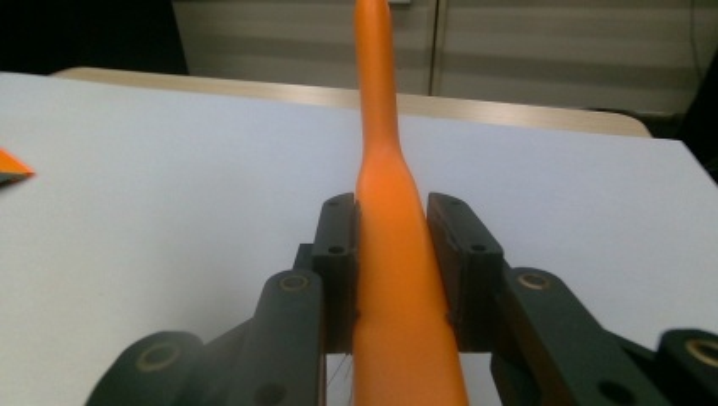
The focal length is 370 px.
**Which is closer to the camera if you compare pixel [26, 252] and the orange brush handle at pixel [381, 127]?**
It's the orange brush handle at pixel [381, 127].

